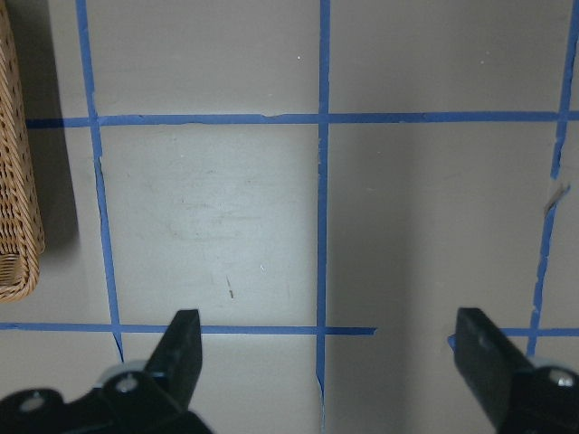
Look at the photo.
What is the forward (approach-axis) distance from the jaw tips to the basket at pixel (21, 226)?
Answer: 23.8 cm
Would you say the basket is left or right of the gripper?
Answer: left
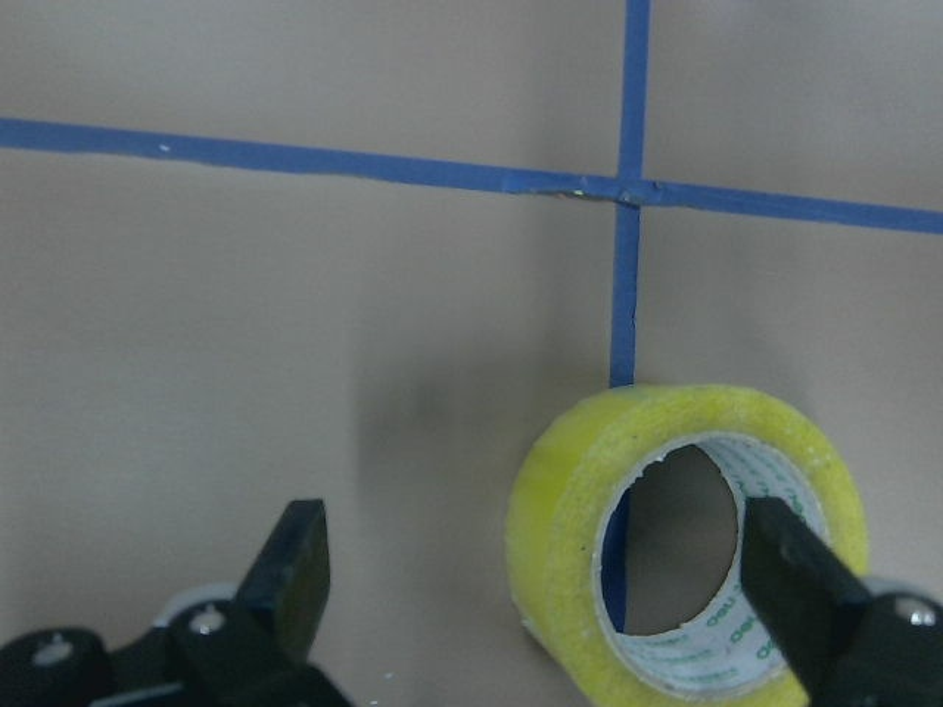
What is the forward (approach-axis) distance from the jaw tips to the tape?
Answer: 5.9 cm
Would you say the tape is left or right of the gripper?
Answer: right
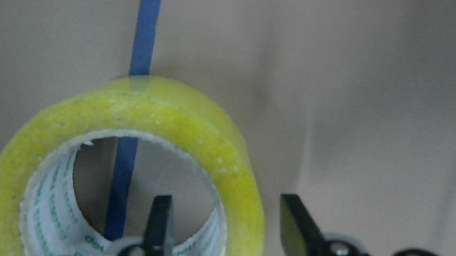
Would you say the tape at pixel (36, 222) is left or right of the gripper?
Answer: left
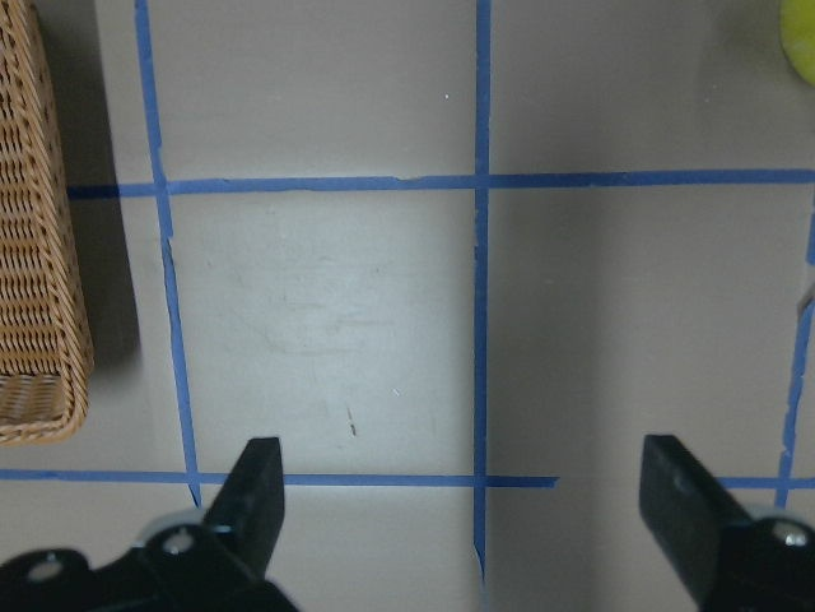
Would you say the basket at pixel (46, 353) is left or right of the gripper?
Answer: left
